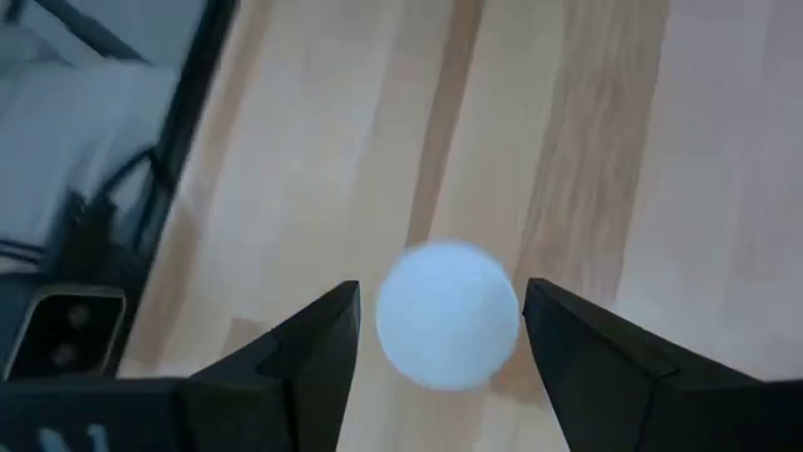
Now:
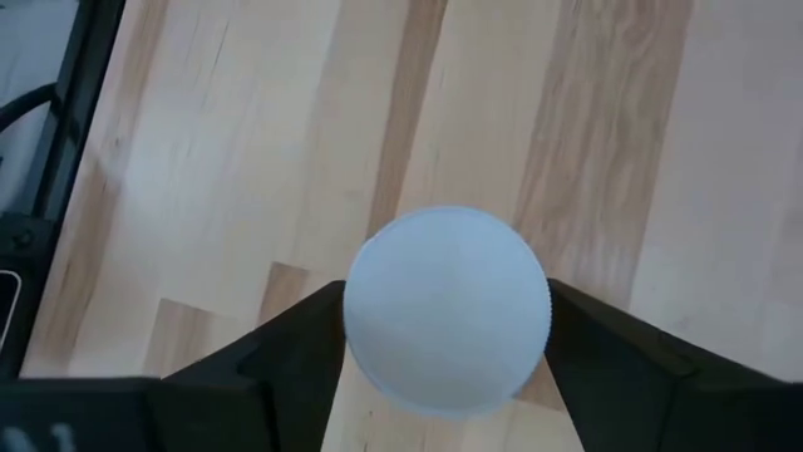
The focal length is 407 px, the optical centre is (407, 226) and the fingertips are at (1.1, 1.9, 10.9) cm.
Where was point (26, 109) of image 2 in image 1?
[134, 166]
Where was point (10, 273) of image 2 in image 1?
[120, 296]
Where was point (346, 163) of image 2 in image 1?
[384, 212]
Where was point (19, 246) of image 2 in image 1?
[123, 276]
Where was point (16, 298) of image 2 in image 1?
[122, 316]
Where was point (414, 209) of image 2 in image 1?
[432, 245]
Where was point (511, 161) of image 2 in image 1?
[514, 213]
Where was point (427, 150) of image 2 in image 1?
[448, 203]
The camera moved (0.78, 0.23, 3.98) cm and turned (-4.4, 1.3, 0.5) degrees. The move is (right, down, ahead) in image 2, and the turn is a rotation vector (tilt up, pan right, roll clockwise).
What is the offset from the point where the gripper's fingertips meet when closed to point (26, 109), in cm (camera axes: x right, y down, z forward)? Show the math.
In image 1: (134, 166)
Lens distortion: small
Corrected for the turn = (134, 166) rotated by (4.4, -1.3, -0.5) degrees = (116, 135)
Disparity in x = 116 - 26 = 90 px
Pixels from centre = 116 - 407 = -291 px
Depth = (focal length × move right - pixels from centre × move ahead) / disparity = (407 × 0.78 - (-291) × 3.98) / 90 = (317.46 - (-1158.18)) / 90 = 1475.64 / 90 = 16.4 cm
Right of the camera ≈ -15.5 cm
Down from the camera ≈ -4.8 cm
From the fingertips = (right, down, depth) - fingertips = (-15.5, -4.8, 16.4) - (1.1, 1.9, 10.9) = (-16.6, -6.7, 5.5) cm
Would the fingertips close on that exact spot? no
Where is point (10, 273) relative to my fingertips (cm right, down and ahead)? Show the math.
In image 1: (120, 296)
Lens distortion: small
Corrected for the turn = (120, 296) rotated by (4.4, -1.3, -0.5) degrees = (110, 268)
Disparity in x = 110 - 10 = 100 px
Pixels from centre = 110 - 407 = -297 px
Depth = (focal length × move right - pixels from centre × move ahead) / disparity = (407 × 0.78 - (-297) × 3.98) / 100 = (317.46 - (-1182.06)) / 100 = 1499.52 / 100 = 15.0 cm
Right of the camera ≈ -14.8 cm
Down from the camera ≈ 1.7 cm
From the fingertips = (right, down, depth) - fingertips = (-14.8, 1.7, 15.0) - (1.1, 1.9, 10.9) = (-15.9, -0.2, 4.1) cm
Would the fingertips close on that exact spot? no
